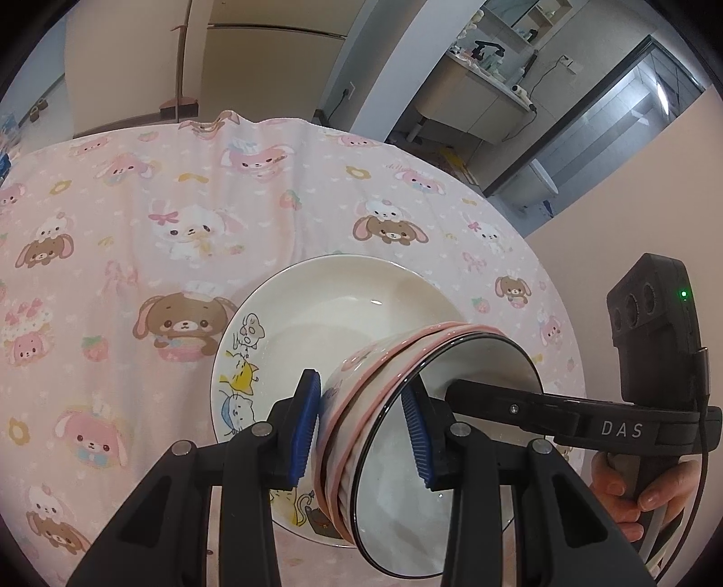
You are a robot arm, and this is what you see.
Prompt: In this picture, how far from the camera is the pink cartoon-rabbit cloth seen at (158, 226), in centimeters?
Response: About 19.0 cm from the camera.

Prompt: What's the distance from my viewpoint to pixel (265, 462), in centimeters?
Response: About 6.6 cm.

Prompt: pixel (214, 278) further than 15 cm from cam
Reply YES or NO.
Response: YES

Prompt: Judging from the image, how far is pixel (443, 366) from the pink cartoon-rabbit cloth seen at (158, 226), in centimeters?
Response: They're about 24.9 cm apart.

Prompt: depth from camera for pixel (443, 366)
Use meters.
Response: 0.135 m, roughly.

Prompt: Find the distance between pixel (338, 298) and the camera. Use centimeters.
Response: Close to 20.3 cm.

